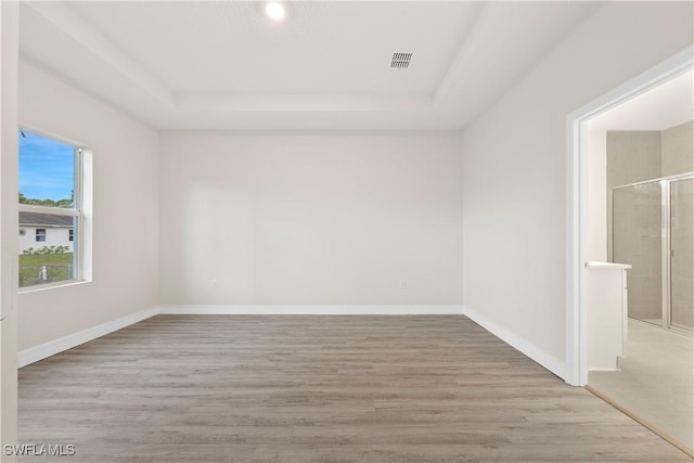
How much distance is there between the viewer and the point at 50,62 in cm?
292

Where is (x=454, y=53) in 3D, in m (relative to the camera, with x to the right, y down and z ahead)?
(1.08, -1.78, 3.10)

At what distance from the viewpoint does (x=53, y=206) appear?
11.0 ft

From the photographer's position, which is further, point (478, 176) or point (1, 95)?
point (478, 176)

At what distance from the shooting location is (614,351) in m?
2.81

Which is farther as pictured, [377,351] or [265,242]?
[265,242]

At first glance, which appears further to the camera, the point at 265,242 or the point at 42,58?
the point at 265,242

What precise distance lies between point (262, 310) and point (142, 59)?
3.52 metres

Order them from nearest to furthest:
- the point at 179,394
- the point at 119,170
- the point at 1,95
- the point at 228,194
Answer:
1. the point at 1,95
2. the point at 179,394
3. the point at 119,170
4. the point at 228,194

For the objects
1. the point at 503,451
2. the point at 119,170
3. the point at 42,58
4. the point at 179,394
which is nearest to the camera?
the point at 503,451

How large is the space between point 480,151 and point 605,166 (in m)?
2.10

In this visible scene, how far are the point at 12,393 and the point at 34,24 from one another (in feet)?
9.67

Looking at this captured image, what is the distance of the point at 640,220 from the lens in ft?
14.9

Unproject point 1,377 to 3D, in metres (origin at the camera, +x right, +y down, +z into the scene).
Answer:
(-0.95, 0.40, 0.85)

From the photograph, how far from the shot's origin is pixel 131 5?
2.48 m

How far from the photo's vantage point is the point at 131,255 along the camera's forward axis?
429 cm

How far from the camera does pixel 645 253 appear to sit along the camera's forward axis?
177 inches

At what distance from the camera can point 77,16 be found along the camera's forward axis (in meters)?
2.58

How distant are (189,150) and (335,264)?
2.92 metres

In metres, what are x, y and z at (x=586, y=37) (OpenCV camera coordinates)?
(1.82, -1.48, 2.35)

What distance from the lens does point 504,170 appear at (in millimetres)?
3615

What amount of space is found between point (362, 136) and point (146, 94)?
288cm

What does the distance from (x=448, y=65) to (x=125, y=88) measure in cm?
357
